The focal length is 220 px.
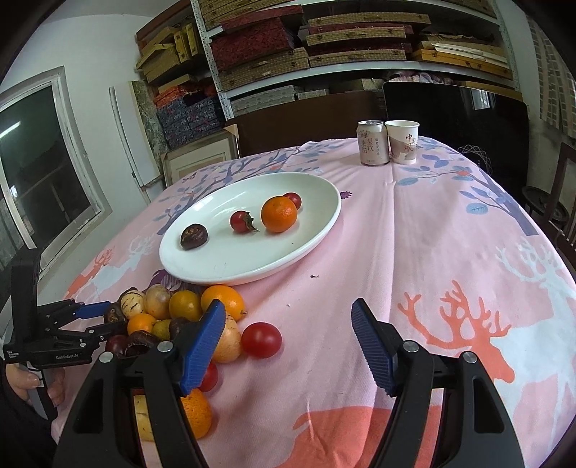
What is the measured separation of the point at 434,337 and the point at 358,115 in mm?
1176

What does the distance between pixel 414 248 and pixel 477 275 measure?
2.96 inches

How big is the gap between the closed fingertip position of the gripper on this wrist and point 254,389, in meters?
0.074

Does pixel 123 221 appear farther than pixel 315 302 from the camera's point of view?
Yes

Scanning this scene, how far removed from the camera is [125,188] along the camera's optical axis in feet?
3.780

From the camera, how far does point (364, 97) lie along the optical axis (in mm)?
927

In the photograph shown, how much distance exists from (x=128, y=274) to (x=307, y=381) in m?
0.345

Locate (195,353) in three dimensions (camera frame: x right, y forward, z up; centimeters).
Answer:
(-3.6, 7.3, -4.2)

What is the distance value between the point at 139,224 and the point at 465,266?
2.080ft

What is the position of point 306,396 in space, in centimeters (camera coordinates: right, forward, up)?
(1.1, 12.4, -10.1)

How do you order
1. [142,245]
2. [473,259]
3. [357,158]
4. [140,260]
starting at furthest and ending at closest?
1. [357,158]
2. [142,245]
3. [140,260]
4. [473,259]

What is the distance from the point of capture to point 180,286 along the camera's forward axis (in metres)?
0.255

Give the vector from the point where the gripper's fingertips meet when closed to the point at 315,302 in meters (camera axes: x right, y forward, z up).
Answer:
(0.022, 0.063, -0.014)

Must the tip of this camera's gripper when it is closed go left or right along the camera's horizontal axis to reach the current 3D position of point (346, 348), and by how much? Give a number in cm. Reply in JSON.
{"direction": "right", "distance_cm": 4.1}

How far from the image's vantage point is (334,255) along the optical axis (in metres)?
0.234

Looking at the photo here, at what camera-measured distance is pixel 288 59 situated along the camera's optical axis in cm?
88.3

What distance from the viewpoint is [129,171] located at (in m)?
1.169

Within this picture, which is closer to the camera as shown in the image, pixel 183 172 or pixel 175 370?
pixel 175 370

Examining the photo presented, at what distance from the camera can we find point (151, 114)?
1219 millimetres

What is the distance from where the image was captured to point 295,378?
137mm

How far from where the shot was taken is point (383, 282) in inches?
7.32

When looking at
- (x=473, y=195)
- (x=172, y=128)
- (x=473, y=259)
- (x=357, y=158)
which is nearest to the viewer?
(x=473, y=259)

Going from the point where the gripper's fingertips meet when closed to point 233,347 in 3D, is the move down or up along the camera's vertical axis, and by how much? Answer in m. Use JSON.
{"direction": "down", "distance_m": 0.038}

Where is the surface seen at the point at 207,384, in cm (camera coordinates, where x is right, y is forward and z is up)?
(-6.0, 13.0, -10.1)

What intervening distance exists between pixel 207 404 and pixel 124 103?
1760 millimetres

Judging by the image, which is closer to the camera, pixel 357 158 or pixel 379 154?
pixel 379 154

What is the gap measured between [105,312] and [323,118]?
4.016ft
